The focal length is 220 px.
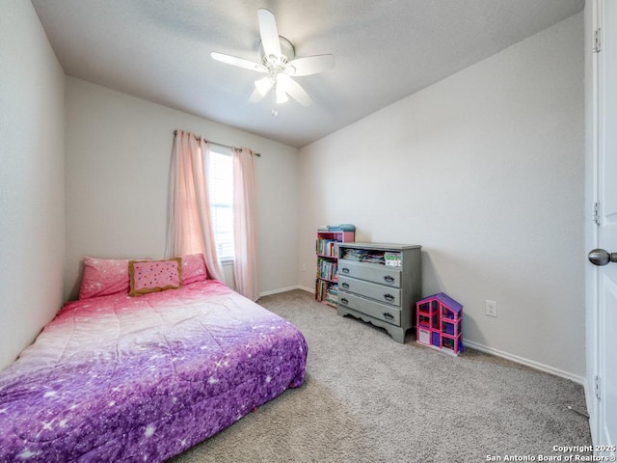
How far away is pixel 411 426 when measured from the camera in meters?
1.16

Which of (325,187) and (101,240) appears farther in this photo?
(325,187)

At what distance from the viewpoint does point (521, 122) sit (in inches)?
65.8

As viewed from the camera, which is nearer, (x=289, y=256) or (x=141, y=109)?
(x=141, y=109)

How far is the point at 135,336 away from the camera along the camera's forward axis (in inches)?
51.7

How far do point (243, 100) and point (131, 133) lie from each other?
128 cm

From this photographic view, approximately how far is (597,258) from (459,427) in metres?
1.06

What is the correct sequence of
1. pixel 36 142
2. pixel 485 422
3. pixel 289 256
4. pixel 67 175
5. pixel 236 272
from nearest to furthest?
pixel 485 422, pixel 36 142, pixel 67 175, pixel 236 272, pixel 289 256

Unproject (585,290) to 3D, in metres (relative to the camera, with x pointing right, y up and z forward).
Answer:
(1.79, -0.38, 1.40)

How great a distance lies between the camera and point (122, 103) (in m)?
2.33

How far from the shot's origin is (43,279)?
1.52m

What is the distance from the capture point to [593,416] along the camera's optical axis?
1.04 metres

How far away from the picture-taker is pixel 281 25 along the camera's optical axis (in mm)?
1529

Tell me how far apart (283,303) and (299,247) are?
109cm

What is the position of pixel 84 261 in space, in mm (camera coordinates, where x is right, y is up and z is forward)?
(-2171, -294, 2094)

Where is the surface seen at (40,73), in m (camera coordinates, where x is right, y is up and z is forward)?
(-1.90, 1.12, 1.53)

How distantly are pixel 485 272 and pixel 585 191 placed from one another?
802 mm

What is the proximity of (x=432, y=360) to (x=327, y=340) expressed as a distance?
87cm

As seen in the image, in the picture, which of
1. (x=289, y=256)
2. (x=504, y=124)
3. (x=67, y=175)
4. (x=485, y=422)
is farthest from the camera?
(x=289, y=256)

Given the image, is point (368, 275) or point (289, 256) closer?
point (368, 275)

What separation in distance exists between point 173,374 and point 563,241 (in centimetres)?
254

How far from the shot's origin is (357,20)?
150 cm

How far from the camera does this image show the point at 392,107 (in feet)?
8.15
